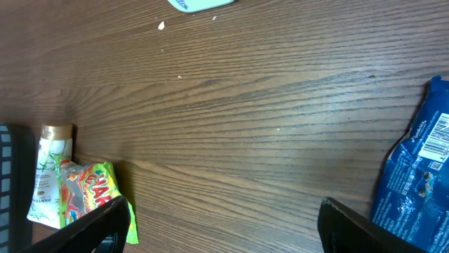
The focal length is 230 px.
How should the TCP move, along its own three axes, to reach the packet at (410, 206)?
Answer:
14.7 cm right, 6.0 cm down, 6.3 cm forward
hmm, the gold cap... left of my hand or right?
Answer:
Left
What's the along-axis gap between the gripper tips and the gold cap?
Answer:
About 29.3 cm
